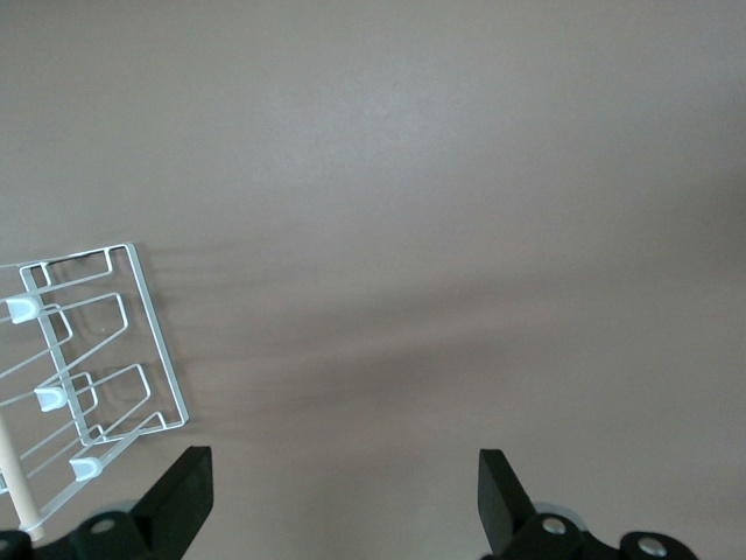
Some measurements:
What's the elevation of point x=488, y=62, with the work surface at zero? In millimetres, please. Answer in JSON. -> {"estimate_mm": 0}
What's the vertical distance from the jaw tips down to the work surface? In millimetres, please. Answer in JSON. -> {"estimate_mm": 363}
